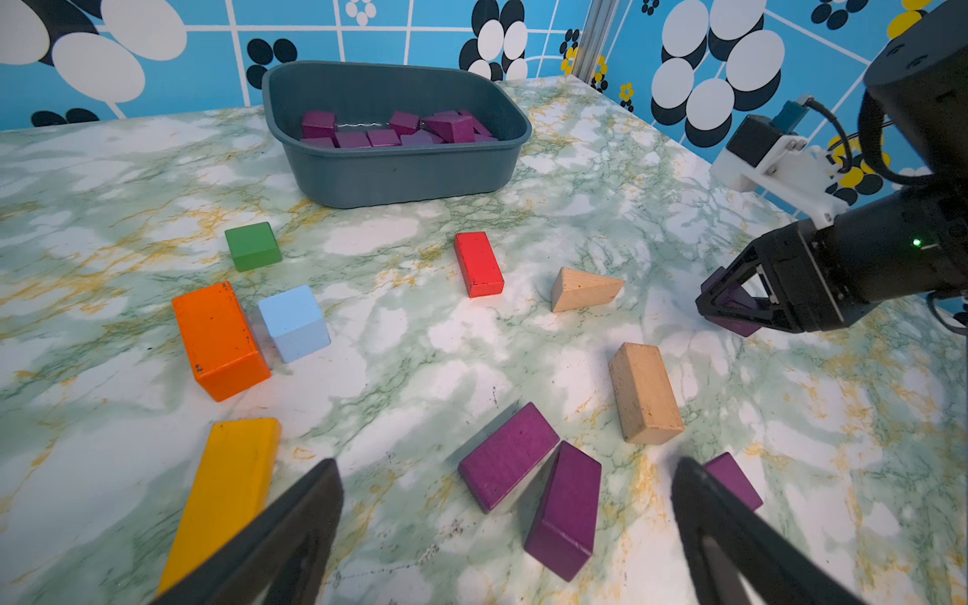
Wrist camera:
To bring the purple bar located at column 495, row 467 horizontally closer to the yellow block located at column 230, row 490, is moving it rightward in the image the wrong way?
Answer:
yes
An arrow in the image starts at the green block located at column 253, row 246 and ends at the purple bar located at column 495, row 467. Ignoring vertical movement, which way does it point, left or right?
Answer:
right
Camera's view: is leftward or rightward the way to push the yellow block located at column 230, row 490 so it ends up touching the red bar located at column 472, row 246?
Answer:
rightward
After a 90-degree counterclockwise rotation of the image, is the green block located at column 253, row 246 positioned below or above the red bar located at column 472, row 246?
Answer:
below
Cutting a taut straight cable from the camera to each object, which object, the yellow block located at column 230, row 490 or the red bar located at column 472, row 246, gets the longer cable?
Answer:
the red bar
